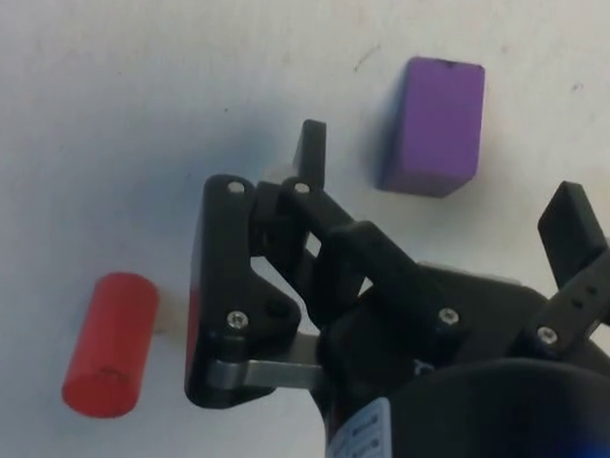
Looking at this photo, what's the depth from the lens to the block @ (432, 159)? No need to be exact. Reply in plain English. About 10 inches from the camera.
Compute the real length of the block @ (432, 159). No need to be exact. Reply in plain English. Approximately 2 inches.
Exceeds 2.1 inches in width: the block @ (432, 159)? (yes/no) no
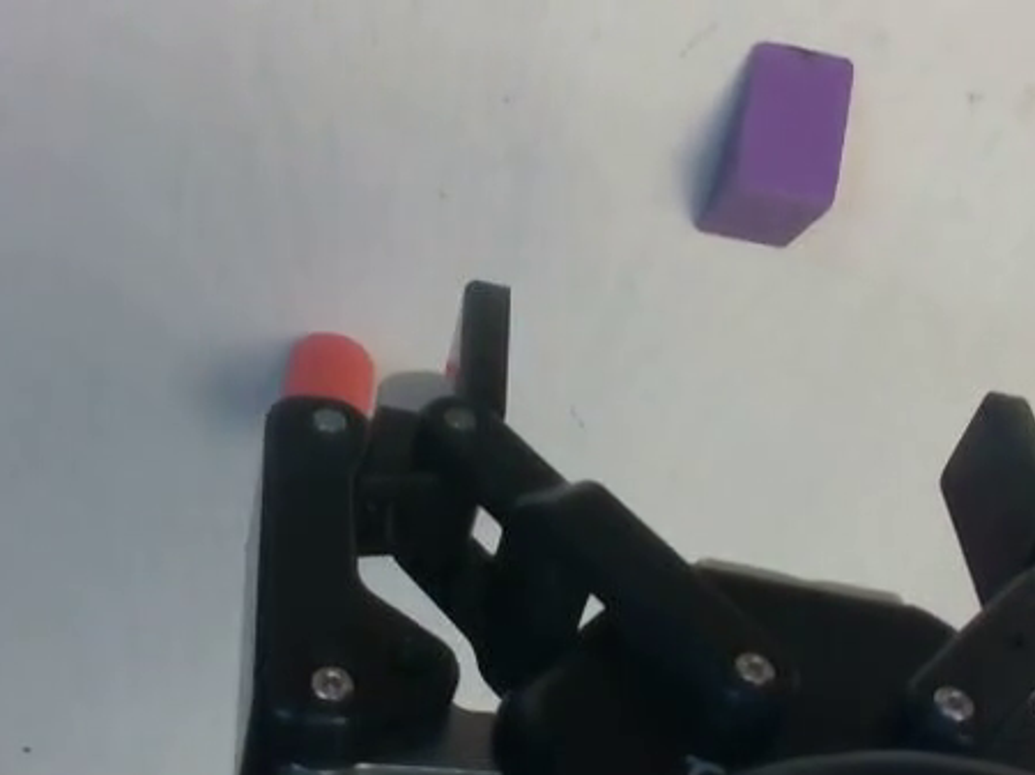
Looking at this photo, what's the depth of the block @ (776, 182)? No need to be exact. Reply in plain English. About 15 inches from the camera.
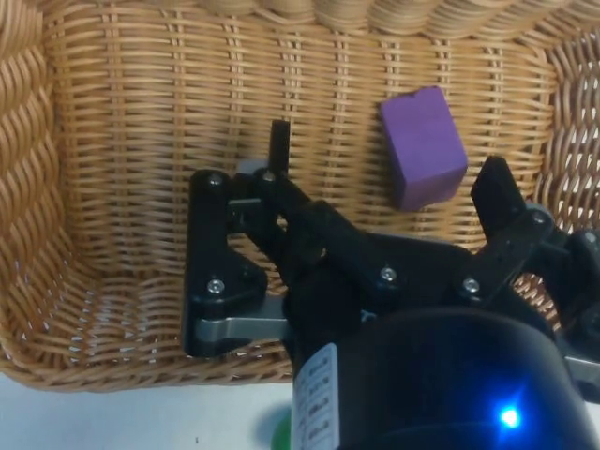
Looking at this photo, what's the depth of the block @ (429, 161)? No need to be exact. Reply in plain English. About 10 inches from the camera.
